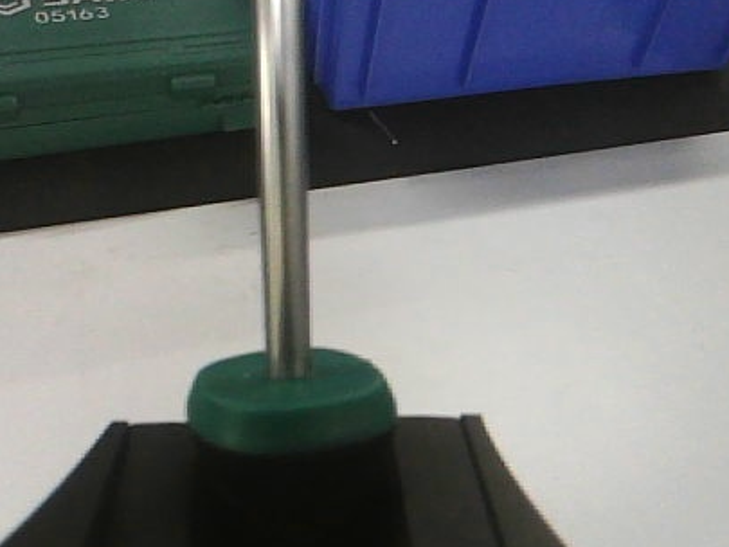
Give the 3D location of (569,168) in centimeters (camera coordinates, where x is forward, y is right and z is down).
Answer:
(86.0, 19.4, -10.0)

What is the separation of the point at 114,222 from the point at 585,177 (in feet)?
1.44

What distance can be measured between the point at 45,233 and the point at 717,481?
0.53 metres

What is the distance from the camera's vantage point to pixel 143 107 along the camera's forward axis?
0.71m

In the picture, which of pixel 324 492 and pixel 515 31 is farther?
pixel 515 31

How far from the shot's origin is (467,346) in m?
0.67

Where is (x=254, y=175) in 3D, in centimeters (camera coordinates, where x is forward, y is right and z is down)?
(76.1, -9.5, -8.5)

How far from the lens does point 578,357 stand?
0.68 meters

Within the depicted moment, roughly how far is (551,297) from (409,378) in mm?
154

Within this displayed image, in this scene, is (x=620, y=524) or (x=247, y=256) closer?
(x=620, y=524)

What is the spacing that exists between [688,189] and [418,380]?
372 millimetres

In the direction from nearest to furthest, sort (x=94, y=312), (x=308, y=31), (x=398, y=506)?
(x=398, y=506) < (x=94, y=312) < (x=308, y=31)

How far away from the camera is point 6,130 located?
67.6 cm

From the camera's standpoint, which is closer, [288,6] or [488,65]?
[288,6]

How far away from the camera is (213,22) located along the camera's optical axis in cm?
75.4

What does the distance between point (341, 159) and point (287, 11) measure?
69.3 centimetres

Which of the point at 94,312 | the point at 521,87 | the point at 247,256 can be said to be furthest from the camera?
the point at 521,87

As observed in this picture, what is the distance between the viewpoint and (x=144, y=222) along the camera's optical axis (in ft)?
2.38

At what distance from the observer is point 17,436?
0.56m

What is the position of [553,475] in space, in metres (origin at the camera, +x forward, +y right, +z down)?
(0.600, 0.123, 0.133)

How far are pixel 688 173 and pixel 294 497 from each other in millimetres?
847

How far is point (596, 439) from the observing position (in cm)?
62.7

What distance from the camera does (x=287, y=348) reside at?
112 millimetres
